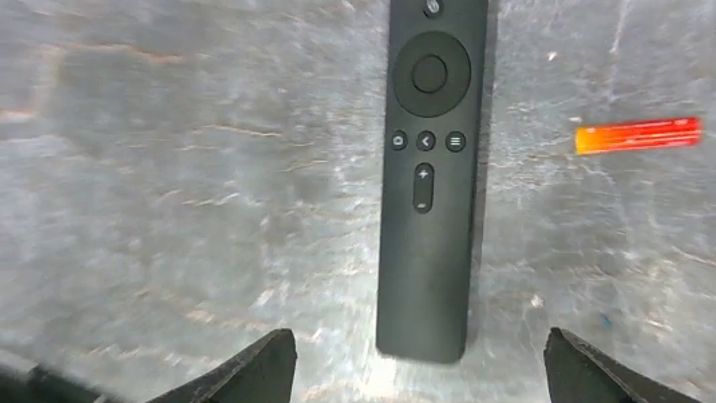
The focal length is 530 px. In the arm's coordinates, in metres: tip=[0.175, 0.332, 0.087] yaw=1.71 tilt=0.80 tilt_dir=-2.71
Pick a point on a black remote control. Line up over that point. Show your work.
Black remote control: pixel (438, 18)
Spot straight below the gripper: (465, 305)
Offset right in the image ≈ -0.010 m
Offset up in the image ≈ 0.110 m
Image right, in the arm's axes = (cos(yaw), sin(yaw)) = (cos(1.71), sin(1.71)) = (-0.139, 0.990)
Image up, in the arm's axes = (-sin(yaw), cos(yaw)) = (-0.990, -0.139)
Move = offset right · image right + offset up · image up = -0.010 · (-0.139, 0.990) + 0.110 · (-0.990, -0.139) = (-0.108, -0.025) m
Goal = tip + move = (0.175, 0.332) + (-0.108, -0.025) = (0.067, 0.307) m
Distance to move = √((-0.108)² + (-0.025)²) = 0.111 m
Lined up before moving (within 0.02 m)? 0.111 ≥ 0.02, so no
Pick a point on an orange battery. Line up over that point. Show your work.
Orange battery: pixel (676, 131)
Spot straight below the gripper: (465, 305)
Offset right in the image ≈ 0.076 m
Offset up in the image ≈ 0.065 m
Image right, in the arm's axes = (cos(yaw), sin(yaw)) = (cos(1.71), sin(1.71)) = (-0.139, 0.990)
Image up, in the arm's axes = (-sin(yaw), cos(yaw)) = (-0.990, -0.139)
Move = offset right · image right + offset up · image up = 0.076 · (-0.139, 0.990) + 0.065 · (-0.990, -0.139) = (-0.075, 0.066) m
Goal = tip + move = (0.175, 0.332) + (-0.075, 0.066) = (0.100, 0.398) m
Distance to move = √((-0.075)² + 0.066²) = 0.100 m
Lined up before moving (within 0.02 m)? 0.100 ≥ 0.02, so no
